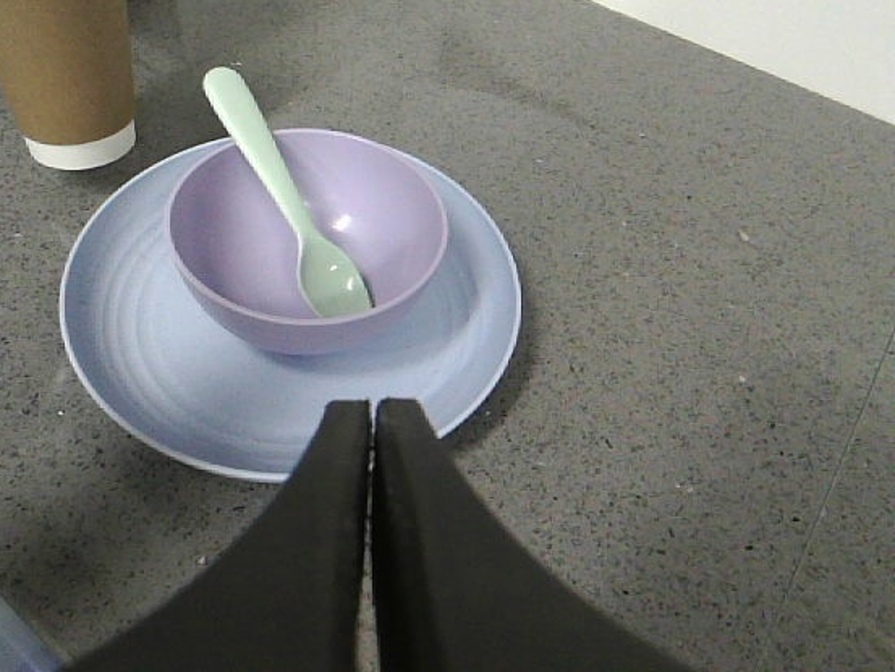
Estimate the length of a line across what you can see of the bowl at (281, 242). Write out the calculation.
True size ~ 12.4 cm
Opposite edges: (170, 242), (445, 242)
Size in the image = 445 - 170 = 275 px
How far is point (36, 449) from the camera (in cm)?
34.3
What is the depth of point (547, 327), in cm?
41.2
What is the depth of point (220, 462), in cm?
32.0
